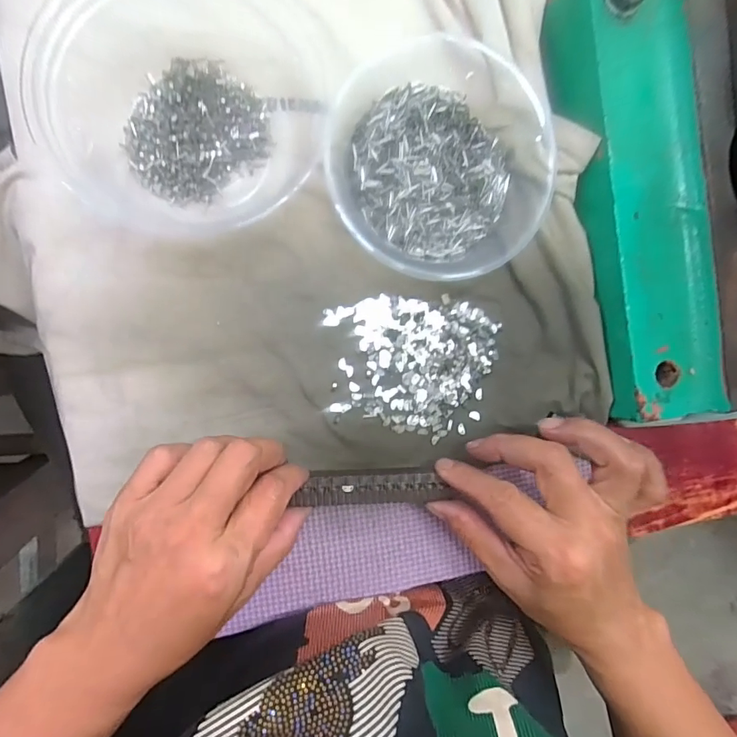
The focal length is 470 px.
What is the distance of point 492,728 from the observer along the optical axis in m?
0.22

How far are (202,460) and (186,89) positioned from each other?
205mm

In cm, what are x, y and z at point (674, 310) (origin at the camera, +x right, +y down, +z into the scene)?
(17.0, -3.2, 26.4)

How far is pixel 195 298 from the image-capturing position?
0.27 m

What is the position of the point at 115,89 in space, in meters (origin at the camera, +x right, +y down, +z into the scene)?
(-0.137, -0.152, 0.257)

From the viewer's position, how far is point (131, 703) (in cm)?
21.2

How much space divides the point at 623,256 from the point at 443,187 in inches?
4.19

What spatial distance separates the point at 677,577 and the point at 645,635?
1154 millimetres

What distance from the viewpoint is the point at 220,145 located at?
268mm

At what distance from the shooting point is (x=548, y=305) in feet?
0.94

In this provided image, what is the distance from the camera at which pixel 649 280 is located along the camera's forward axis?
0.26 m

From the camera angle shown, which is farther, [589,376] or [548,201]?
[589,376]

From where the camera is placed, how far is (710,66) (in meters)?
0.25

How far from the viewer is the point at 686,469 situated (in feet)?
1.10

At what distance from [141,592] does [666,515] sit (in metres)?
0.33

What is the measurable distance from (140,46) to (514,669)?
0.43m

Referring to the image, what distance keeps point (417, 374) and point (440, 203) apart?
100mm

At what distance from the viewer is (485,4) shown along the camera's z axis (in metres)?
0.28

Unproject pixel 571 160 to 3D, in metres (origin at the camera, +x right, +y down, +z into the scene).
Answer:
(0.115, -0.118, 0.269)

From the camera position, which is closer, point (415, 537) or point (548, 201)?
point (548, 201)

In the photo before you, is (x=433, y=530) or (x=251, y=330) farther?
(x=433, y=530)
